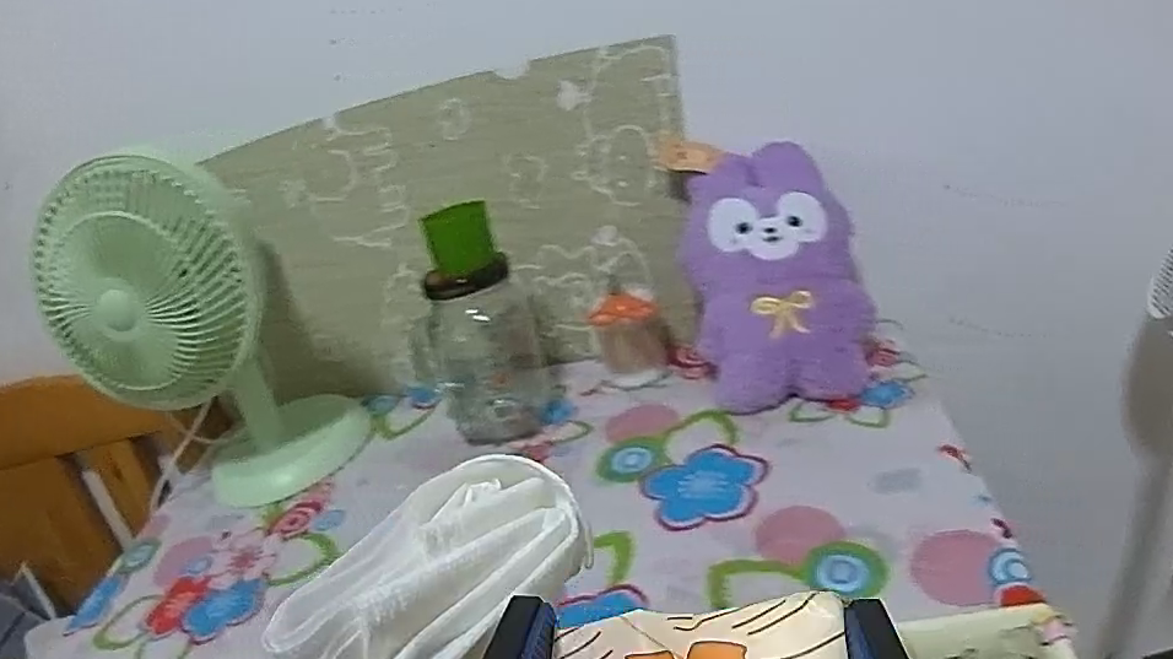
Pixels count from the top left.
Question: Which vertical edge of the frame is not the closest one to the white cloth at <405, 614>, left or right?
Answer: right

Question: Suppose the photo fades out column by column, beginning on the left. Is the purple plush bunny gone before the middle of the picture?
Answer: no

